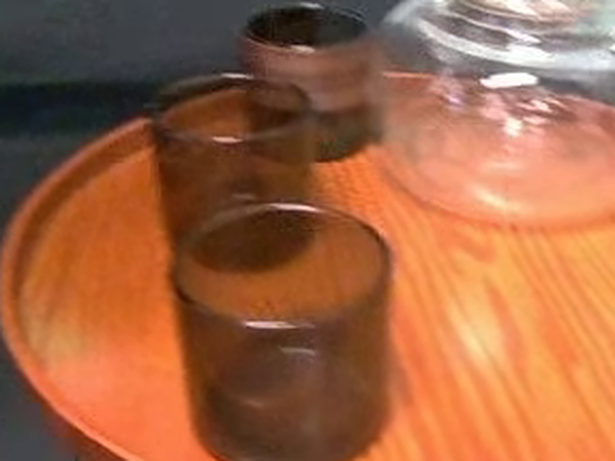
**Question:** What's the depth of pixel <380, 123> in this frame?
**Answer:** The depth at pixel <380, 123> is 15.9 inches.

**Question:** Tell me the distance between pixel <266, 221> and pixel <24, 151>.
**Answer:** The distance from pixel <266, 221> to pixel <24, 151> is 9.2 inches.

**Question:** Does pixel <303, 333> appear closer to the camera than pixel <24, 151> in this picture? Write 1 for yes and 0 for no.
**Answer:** 1

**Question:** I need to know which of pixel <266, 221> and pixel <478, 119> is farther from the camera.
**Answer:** Of pixel <266, 221> and pixel <478, 119>, the one farther from the camera is pixel <478, 119>.

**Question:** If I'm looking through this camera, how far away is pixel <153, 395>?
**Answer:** The distance between the camera and pixel <153, 395> comes out to 11.4 inches.

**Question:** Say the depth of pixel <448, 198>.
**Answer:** The camera sees pixel <448, 198> at a depth of 15.1 inches.

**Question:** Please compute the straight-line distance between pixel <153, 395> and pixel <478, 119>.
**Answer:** Pixel <153, 395> and pixel <478, 119> sit about 7.1 inches from each other.

